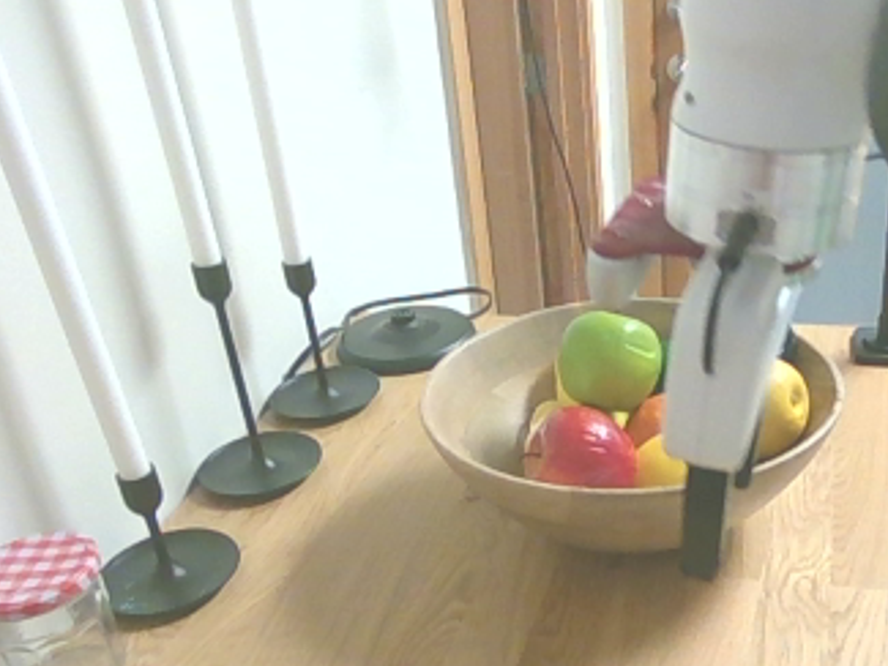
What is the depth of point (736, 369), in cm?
44.0
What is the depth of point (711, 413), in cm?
45.0
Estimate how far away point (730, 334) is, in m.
0.437
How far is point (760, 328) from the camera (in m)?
0.438
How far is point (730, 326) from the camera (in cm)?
43.7
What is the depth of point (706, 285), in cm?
45.1
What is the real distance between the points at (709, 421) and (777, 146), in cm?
11.7
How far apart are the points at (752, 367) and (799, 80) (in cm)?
11.6
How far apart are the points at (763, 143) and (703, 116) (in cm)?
3.0
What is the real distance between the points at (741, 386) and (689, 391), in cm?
2.2
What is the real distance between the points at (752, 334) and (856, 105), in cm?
10.7
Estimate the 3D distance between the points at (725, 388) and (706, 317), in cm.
3.0
